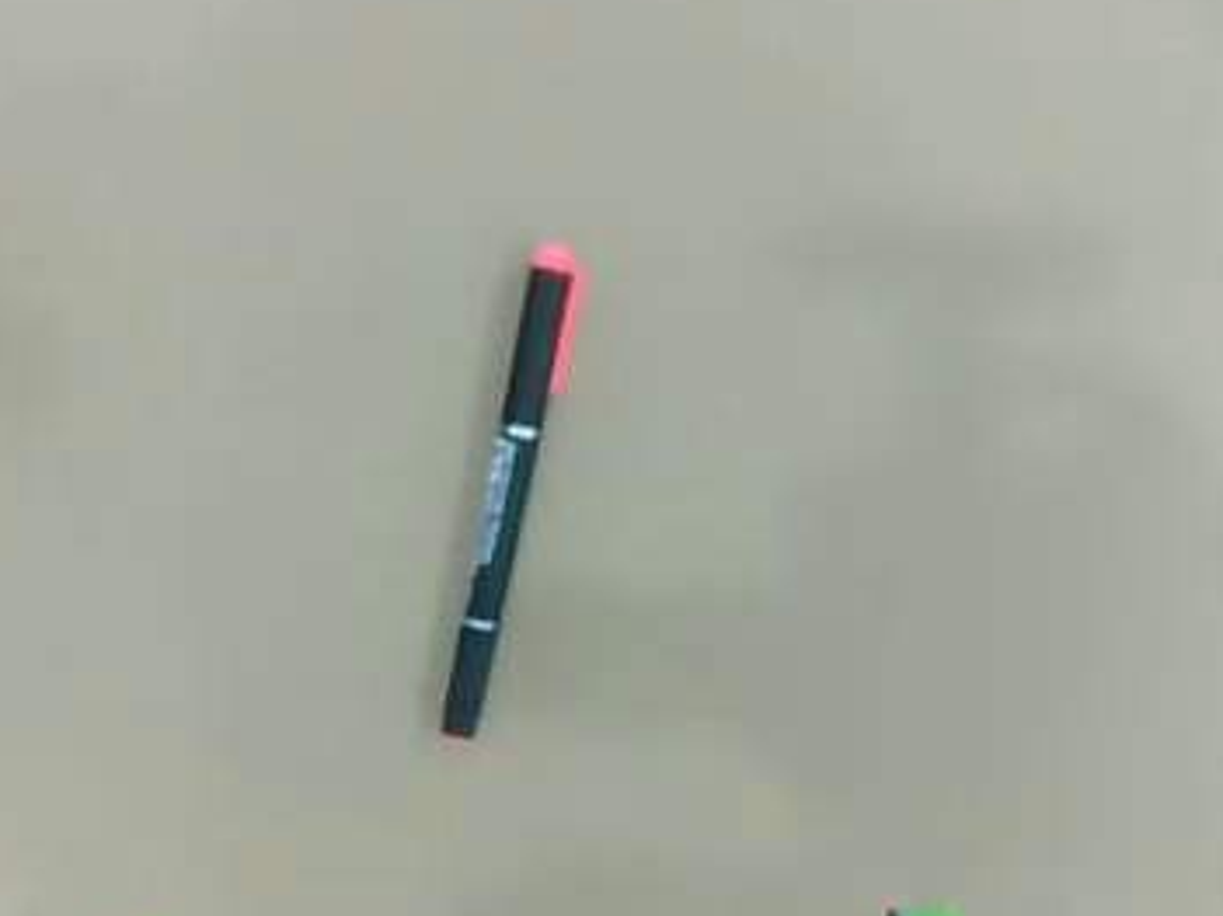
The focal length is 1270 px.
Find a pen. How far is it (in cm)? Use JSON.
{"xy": [555, 280], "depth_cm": 31.5}
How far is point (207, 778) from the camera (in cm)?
35.4
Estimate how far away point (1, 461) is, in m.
0.34
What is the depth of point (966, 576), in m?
0.34
